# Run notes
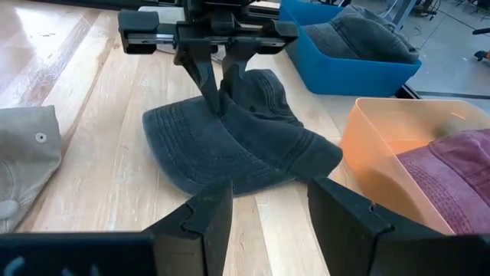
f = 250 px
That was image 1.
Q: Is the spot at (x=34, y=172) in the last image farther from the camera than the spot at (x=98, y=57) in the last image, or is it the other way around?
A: The spot at (x=98, y=57) in the last image lies farther out.
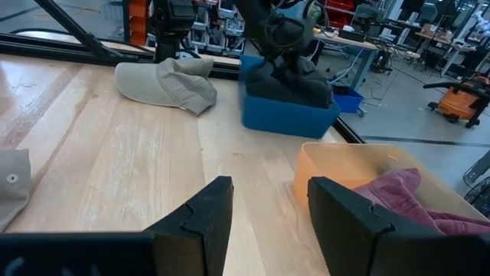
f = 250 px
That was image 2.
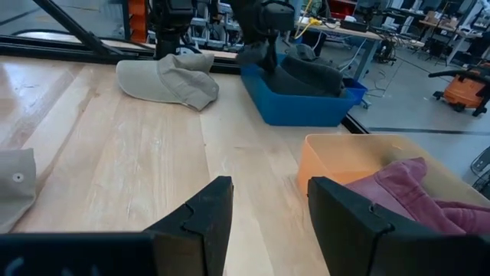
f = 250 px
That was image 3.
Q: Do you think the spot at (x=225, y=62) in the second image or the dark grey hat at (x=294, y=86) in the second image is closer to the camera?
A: The dark grey hat at (x=294, y=86) in the second image, I think.
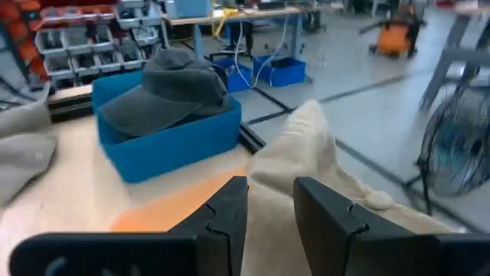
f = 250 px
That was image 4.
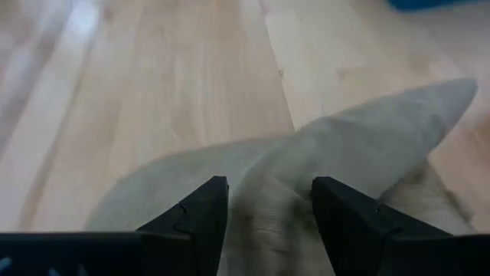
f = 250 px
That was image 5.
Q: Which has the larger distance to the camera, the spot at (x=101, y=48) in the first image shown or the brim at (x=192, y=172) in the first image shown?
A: Looks like the spot at (x=101, y=48) in the first image shown.
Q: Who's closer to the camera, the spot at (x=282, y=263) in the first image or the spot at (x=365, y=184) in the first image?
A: The spot at (x=282, y=263) in the first image, I think.
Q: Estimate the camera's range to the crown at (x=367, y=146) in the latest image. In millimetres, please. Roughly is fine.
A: About 155 mm.
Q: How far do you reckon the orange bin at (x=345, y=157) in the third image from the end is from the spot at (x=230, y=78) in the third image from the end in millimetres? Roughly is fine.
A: approx 362 mm
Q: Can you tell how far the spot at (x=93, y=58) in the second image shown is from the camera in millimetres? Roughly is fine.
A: It's about 545 mm away.
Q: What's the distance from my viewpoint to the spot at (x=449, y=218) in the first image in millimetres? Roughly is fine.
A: That's 207 mm.
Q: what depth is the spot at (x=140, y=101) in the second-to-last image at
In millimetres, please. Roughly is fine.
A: Depth: 361 mm.
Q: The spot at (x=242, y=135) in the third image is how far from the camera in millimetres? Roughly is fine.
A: Looks like 426 mm.
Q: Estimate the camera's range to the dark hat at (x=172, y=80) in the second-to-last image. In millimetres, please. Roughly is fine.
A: 365 mm from the camera.
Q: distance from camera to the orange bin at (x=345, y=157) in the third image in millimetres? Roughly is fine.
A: The orange bin at (x=345, y=157) in the third image sits about 377 mm away.
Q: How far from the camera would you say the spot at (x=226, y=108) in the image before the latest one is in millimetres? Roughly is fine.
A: Depth: 349 mm.
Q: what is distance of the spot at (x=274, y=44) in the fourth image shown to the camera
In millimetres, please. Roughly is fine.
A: 3575 mm or so.
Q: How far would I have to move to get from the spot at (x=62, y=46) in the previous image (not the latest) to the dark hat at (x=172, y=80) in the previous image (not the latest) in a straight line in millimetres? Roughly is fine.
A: Around 1936 mm.
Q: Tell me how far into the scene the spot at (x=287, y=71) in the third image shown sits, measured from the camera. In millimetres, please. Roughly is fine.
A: Close to 538 mm.
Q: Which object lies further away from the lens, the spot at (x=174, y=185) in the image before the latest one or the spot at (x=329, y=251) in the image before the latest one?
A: It's the spot at (x=174, y=185) in the image before the latest one.
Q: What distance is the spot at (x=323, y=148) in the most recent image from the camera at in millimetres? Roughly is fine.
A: Depth: 159 mm.
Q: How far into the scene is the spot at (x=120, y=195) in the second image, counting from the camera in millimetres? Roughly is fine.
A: 286 mm from the camera.
